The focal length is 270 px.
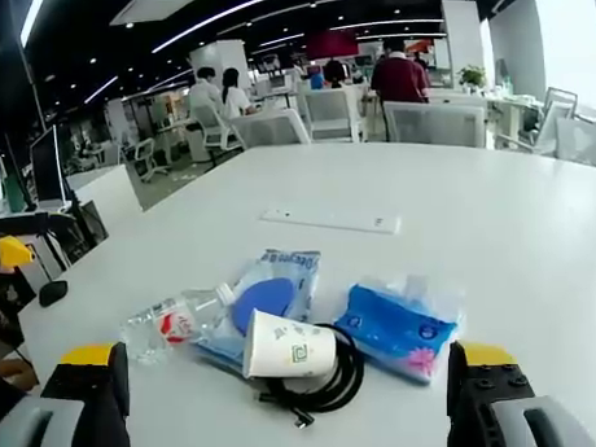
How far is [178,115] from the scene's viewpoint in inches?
197.61

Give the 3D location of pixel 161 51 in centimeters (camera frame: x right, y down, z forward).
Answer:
(-294.9, -383.7, 460.9)

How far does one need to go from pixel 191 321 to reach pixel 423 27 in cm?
652.2

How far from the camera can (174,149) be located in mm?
4796

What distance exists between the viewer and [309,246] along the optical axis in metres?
0.526

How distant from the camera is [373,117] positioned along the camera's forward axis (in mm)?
3062

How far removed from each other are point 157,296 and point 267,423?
1.066 ft

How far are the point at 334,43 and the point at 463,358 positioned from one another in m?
4.415

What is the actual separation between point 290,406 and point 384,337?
131 mm

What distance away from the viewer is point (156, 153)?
4.772 m

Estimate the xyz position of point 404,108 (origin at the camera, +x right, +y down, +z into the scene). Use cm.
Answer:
(48.3, -51.2, 108.2)

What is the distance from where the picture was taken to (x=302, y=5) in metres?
4.194

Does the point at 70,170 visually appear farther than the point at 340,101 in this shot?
Yes

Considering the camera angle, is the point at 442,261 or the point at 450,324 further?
the point at 442,261

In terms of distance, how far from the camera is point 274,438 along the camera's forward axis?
0.227 metres

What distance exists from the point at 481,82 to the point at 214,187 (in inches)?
147.61

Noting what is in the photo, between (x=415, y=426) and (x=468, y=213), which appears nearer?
(x=415, y=426)

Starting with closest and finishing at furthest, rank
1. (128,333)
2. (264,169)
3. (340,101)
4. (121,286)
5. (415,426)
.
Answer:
(415,426), (128,333), (121,286), (264,169), (340,101)

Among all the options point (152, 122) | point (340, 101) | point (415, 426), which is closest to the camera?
point (415, 426)

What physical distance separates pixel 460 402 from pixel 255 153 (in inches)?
49.80

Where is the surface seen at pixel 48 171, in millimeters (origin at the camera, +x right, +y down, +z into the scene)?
(-780, -166, 581)

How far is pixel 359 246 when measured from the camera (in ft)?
1.634

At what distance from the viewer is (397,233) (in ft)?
1.690
